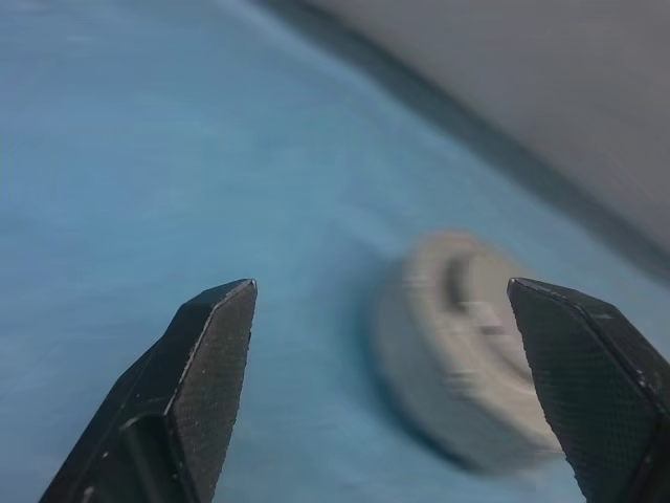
Looking through the camera, the surface at (613, 436) is about 6.6 cm away.
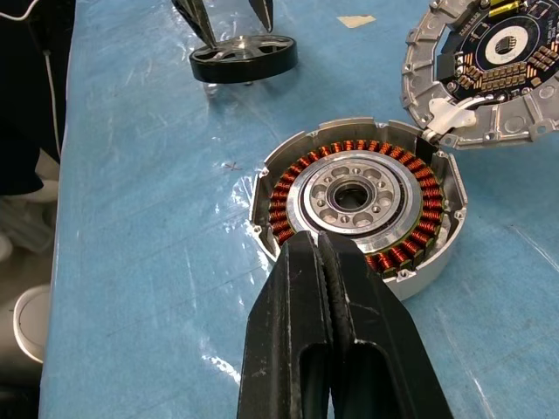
Looking through the camera, the surface at (293, 179) is about 17.4 cm away.
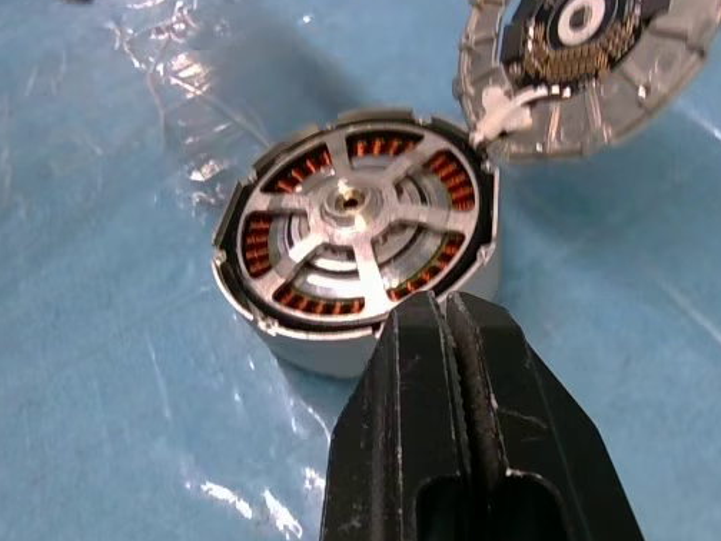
Looking through the camera, the spoked rotor @ (342, 221) is about 17.8 cm away.
